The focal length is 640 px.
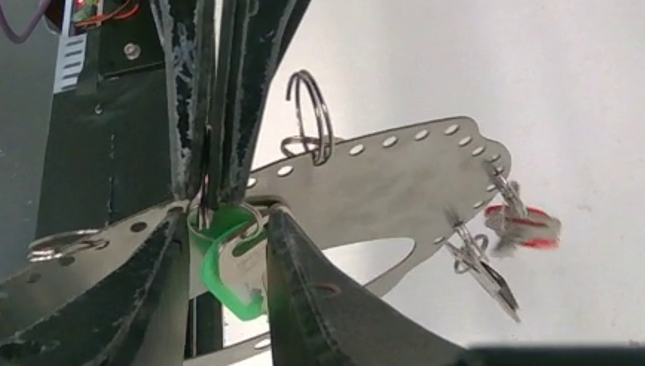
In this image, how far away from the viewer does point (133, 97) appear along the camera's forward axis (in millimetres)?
506

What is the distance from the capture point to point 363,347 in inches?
3.04

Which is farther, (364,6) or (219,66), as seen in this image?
(364,6)

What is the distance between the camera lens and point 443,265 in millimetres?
407

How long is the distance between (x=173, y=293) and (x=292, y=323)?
0.024 metres

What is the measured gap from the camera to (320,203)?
183 mm

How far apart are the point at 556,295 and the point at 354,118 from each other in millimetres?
168

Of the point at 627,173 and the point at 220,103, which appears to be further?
the point at 627,173

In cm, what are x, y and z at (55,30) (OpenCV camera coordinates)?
(-24.5, -14.0, 55.5)

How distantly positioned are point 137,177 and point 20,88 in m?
0.165

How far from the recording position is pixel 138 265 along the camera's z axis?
0.105 meters

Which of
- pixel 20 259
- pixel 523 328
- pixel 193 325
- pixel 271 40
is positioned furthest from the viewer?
pixel 20 259

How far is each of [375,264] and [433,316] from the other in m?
0.046

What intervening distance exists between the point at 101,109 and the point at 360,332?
0.471 metres

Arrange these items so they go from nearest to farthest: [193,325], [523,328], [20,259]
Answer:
[523,328], [193,325], [20,259]

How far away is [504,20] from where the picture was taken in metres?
0.456

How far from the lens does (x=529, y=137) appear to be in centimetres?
42.3

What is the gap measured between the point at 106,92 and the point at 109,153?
0.057 meters

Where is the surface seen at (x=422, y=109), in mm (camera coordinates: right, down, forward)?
(66, -50, 446)

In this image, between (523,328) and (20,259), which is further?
(20,259)

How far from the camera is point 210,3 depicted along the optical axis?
11.1 cm

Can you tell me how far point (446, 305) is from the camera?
0.398 meters

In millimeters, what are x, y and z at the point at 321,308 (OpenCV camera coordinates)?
(0, 17, 91)
